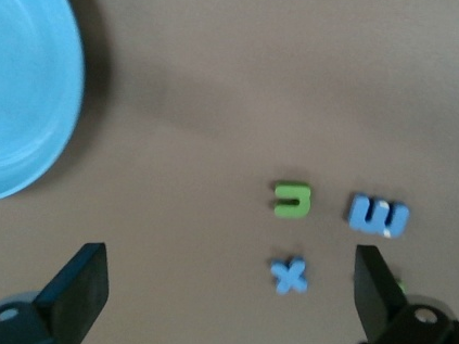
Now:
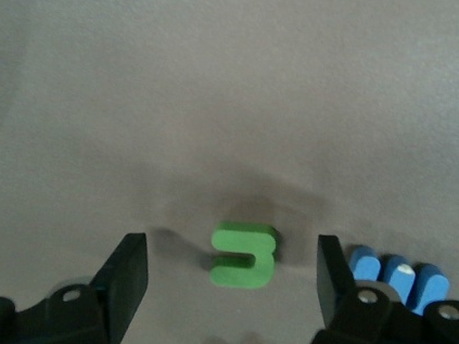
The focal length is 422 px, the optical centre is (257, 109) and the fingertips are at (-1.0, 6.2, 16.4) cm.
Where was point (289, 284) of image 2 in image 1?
[319, 214]
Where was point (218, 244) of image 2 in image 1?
[278, 194]
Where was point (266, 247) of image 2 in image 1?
[305, 195]
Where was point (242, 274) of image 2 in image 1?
[292, 210]
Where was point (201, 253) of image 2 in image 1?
[268, 198]
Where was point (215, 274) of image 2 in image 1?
[276, 210]
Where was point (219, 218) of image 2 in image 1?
[278, 179]
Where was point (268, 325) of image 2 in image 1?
[307, 238]
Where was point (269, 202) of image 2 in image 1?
[306, 170]
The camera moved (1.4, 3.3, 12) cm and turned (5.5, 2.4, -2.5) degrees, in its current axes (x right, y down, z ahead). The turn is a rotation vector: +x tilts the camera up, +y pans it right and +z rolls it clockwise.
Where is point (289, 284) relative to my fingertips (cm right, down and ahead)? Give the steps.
In image 1: (319, 214)
Lens distortion: small, but the shift is too small to rely on once the turn is undone
Depth ~ 16.6 cm
Right of the camera = (x - centre x) * depth / focal length = (289 - 257) * 16.6 / 422 = 1.3 cm
Down from the camera = (y - centre y) * depth / focal length = (284 - 109) * 16.6 / 422 = 6.9 cm
From the fingertips = (right, down, depth) - fingertips = (1.3, 6.9, 16.6) - (-1.0, 6.2, 16.4) = (2.3, 0.7, 0.2) cm
Between the fingers? maybe
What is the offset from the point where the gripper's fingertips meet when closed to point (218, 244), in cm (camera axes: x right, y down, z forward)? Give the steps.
In image 1: (278, 194)
Lens distortion: small
With the camera's turn undone = (278, 194) rotated by (-5.5, -2.4, 2.5) degrees = (256, 237)
Disparity in x = 256 - 218 = 38 px
Pixels from centre = 256 - 257 = -1 px
Depth = (focal length * move right - pixels from centre * move ahead) / disparity = (422 * 1.4 - (-1) * 12) / 38 = (590.8 - (-12)) / 38 = 602.8 / 38 = 15.9 cm
Right of the camera = (x - centre x) * depth / focal length = (218 - 257) * 15.9 / 422 = -1.5 cm
Down from the camera = (y - centre y) * depth / focal length = (244 - 109) * 15.9 / 422 = 5.1 cm
From the fingertips = (right, down, depth) - fingertips = (-1.5, 5.1, 15.9) - (-1.0, 6.2, 16.4) = (-0.5, -1.1, -0.5) cm
Between the fingers? maybe
